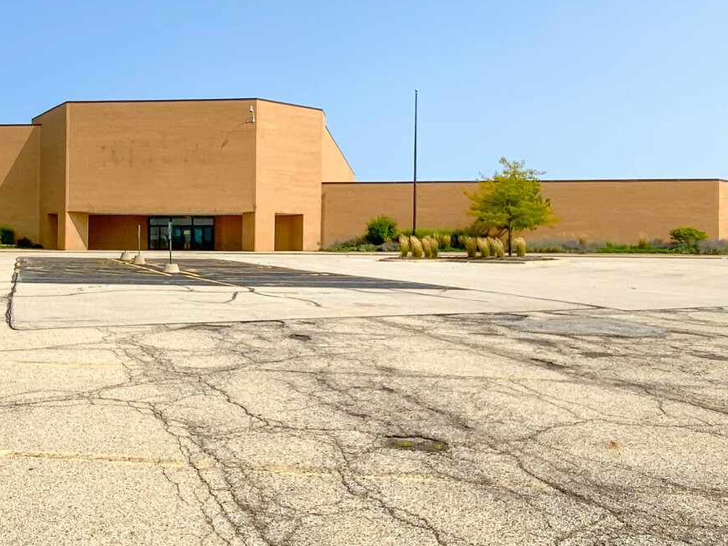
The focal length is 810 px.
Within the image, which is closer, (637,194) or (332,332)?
(332,332)

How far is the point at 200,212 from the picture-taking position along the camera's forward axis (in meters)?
52.0

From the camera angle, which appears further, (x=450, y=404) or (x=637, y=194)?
(x=637, y=194)

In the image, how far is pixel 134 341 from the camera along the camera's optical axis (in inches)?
394

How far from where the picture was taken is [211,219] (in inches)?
2197

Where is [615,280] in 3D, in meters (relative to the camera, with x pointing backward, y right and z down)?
(-24.37, 7.31, 0.17)

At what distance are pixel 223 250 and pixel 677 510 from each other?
5057 centimetres

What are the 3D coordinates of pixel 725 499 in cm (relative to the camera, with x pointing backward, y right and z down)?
(-483, 204, 128)

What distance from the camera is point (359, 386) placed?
302 inches

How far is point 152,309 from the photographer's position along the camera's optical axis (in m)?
13.6

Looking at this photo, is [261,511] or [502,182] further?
[502,182]

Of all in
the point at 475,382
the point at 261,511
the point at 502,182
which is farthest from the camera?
the point at 502,182

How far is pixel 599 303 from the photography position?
16784mm

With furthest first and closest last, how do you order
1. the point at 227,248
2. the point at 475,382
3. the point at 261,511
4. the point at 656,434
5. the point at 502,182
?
the point at 227,248
the point at 502,182
the point at 475,382
the point at 656,434
the point at 261,511

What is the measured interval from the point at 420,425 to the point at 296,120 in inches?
1950

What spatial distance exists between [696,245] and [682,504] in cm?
5364

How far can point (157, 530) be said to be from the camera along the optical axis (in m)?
3.99

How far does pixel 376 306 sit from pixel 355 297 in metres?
1.87

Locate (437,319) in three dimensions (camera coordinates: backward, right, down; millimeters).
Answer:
(-13244, 1155, 730)

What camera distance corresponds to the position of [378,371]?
844 cm

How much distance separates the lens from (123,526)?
4021 mm

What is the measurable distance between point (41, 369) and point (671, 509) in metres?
5.98

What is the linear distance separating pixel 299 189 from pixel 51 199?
662 inches
